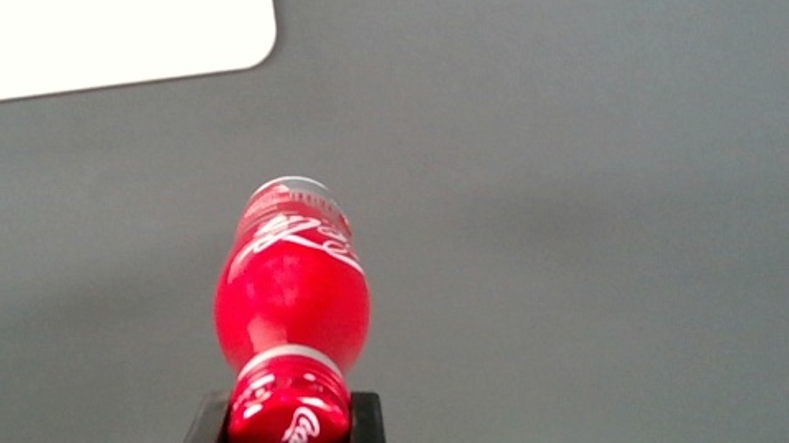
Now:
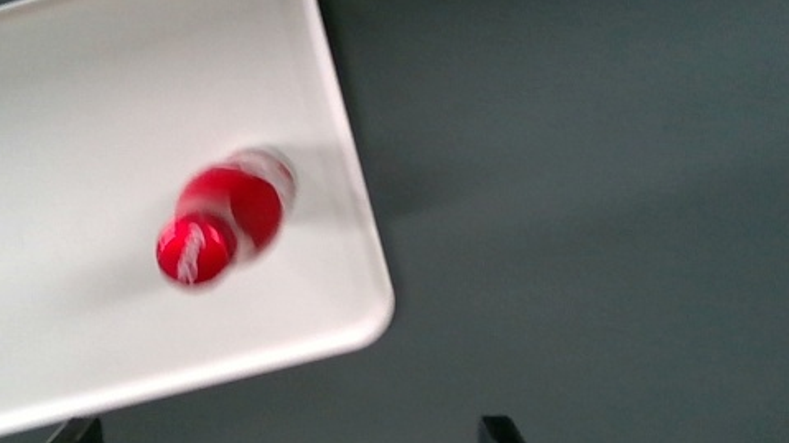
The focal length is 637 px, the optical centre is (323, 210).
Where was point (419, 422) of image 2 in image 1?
[275, 128]
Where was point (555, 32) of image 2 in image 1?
out of view
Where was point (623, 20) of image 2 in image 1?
out of view
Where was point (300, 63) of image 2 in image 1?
out of view
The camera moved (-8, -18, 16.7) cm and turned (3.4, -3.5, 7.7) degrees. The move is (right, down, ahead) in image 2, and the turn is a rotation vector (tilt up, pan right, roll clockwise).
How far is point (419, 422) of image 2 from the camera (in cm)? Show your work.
In image 1: (275, 128)
Lens distortion: small
Without the rotation = (275, 128) rotated by (-3.4, 3.5, -7.7) degrees = (306, 171)
Disparity in y = 171 - 422 = -251 px
Pixels from centre = 171 - 210 = -39 px
Depth = (focal length * move down - pixels from centre * move ahead) / disparity = (637 * (-18) - (-39) * 16.7) / (-251) = (-11466 - (-651.3)) / (-251) = -10814.7 / (-251) = 43.1 cm
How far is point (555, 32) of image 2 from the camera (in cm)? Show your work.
In image 1: out of view, so can't triangulate
Estimated depth ≈ 38.5 cm
